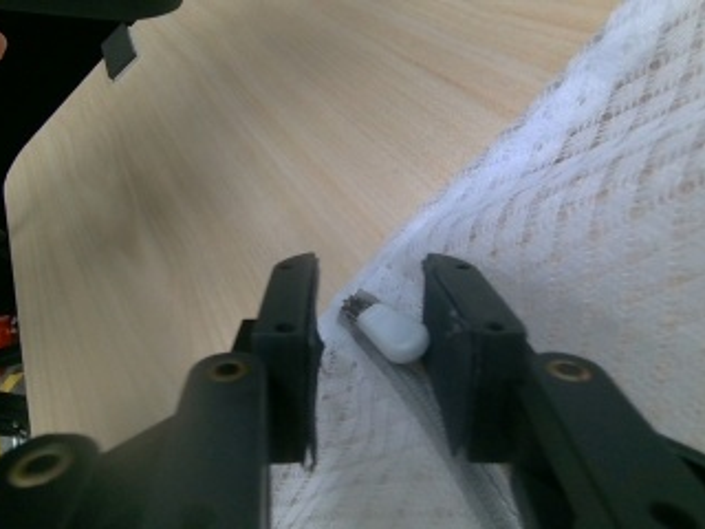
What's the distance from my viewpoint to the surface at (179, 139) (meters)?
It's about 0.205 meters away.
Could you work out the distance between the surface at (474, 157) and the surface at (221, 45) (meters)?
approx 0.151 meters
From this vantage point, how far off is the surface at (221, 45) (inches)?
Its depth is about 8.7 inches.
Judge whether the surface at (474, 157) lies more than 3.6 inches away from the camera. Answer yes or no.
Yes.
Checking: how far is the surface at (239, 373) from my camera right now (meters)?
It's about 0.070 meters away.
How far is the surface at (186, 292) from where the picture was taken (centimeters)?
Around 16.4 centimeters.
